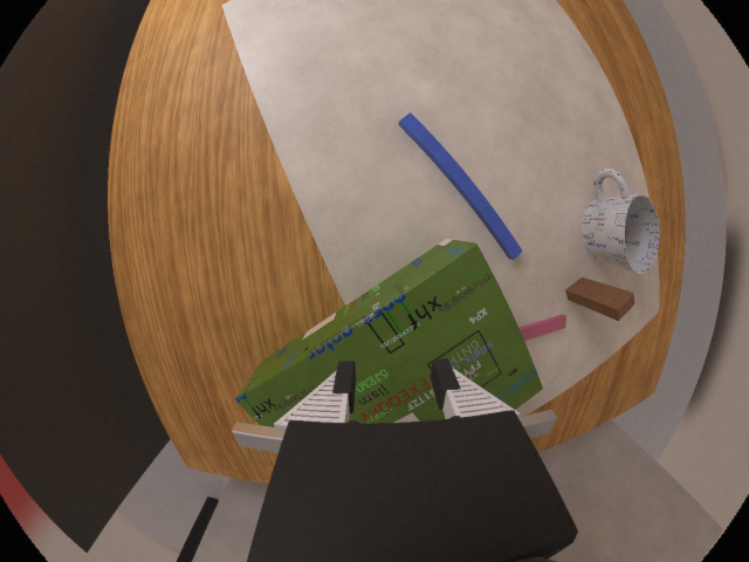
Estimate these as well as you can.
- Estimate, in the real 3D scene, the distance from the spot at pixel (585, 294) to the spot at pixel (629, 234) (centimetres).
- 11.6 cm
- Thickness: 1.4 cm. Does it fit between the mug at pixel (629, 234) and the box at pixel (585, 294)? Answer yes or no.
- yes
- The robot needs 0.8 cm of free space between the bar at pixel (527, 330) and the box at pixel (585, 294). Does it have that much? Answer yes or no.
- yes
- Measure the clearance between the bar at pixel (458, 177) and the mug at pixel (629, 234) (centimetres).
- 9.6 cm
